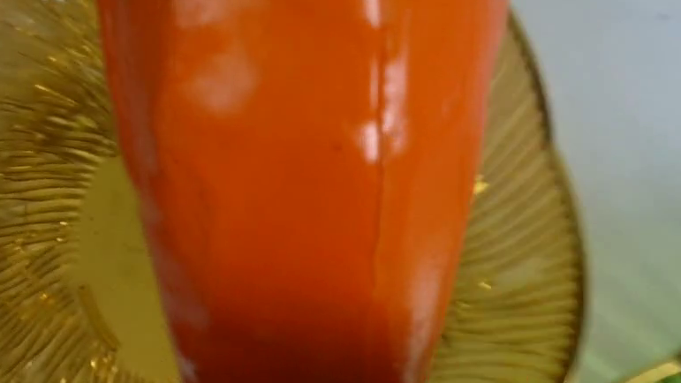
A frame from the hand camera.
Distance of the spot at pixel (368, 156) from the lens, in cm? about 7.8 cm
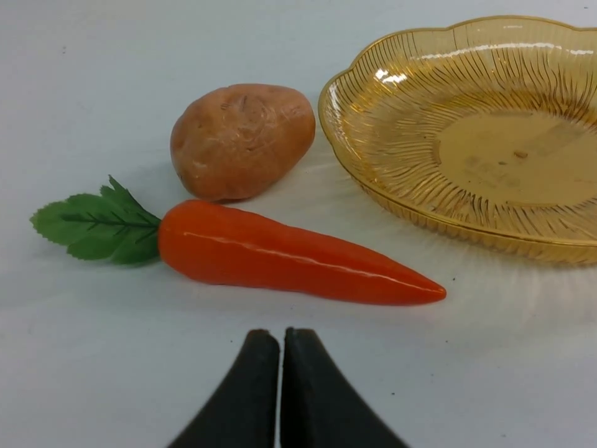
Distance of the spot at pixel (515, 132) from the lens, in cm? about 38.2 cm
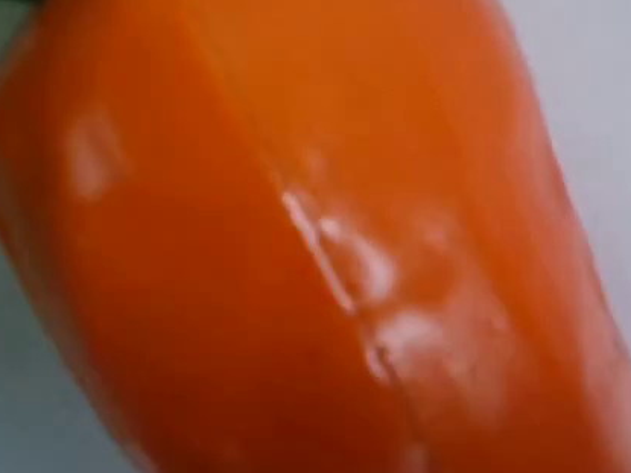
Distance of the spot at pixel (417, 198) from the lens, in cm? about 9.7 cm
